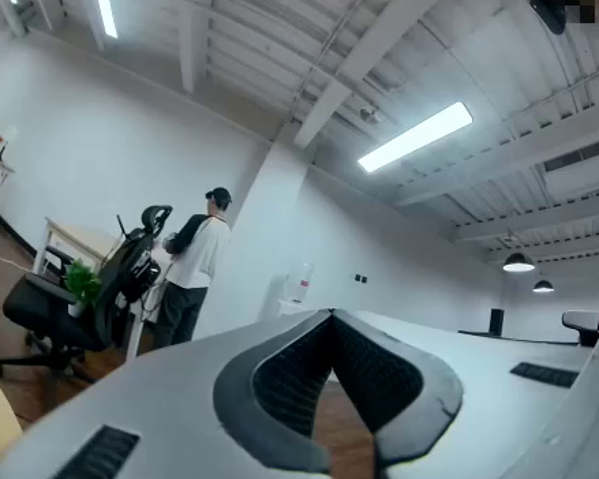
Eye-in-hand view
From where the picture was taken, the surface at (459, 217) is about 3059 millimeters away.
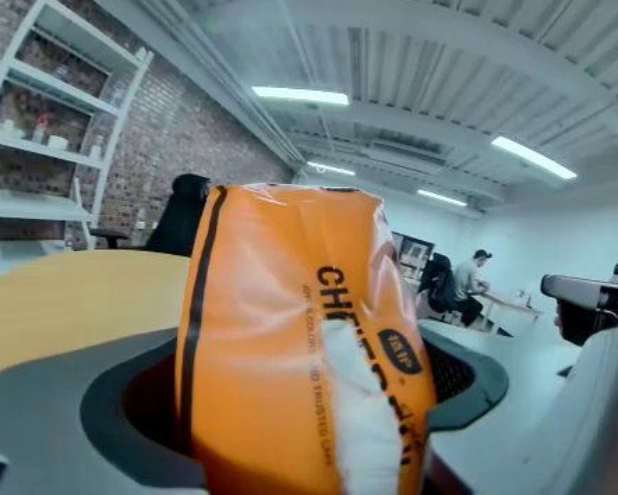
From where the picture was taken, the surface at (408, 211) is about 5008 millimeters away.
